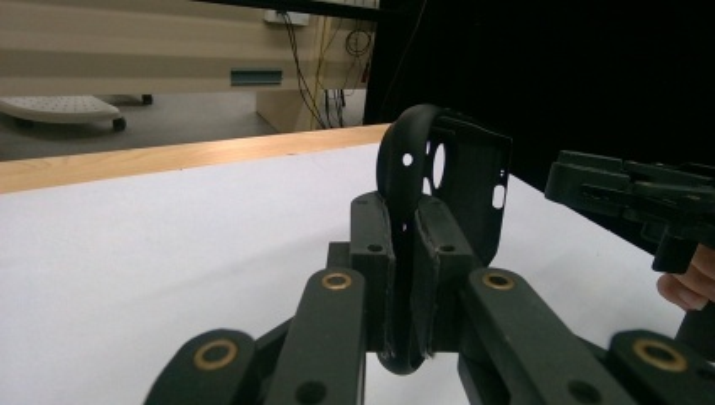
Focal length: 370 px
[INFO] the spot at pixel (76,387) depth estimate: 188 millimetres
[INFO] range the spot at pixel (353,115) to the spot at pixel (107,83): 1206 millimetres
[INFO] shallower of the spot at pixel (140,210) and the spot at pixel (107,83): the spot at pixel (140,210)
[INFO] the spot at pixel (338,105) distance from viewpoint: 1881 millimetres
[INFO] the spot at pixel (272,64) to the spot at pixel (140,210) straight line: 1269 millimetres
